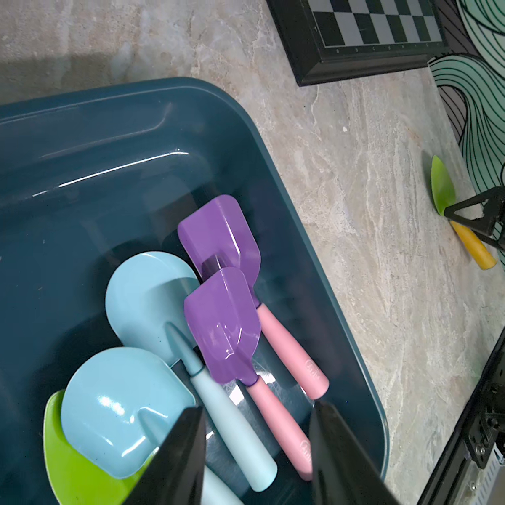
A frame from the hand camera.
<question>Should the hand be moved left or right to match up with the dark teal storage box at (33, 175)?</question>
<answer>Left, I think.</answer>
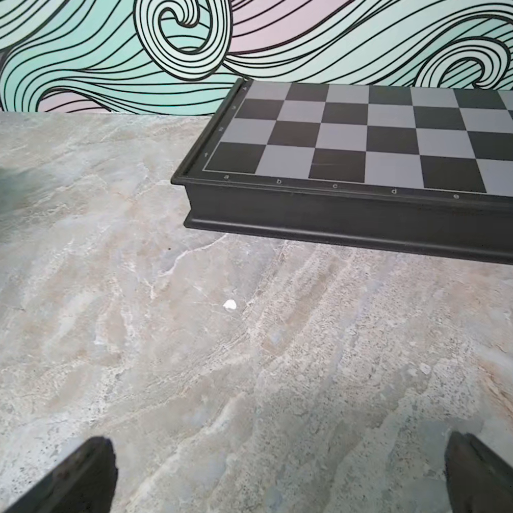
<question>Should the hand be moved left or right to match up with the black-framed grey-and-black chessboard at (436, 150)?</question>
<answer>Right, I think.</answer>
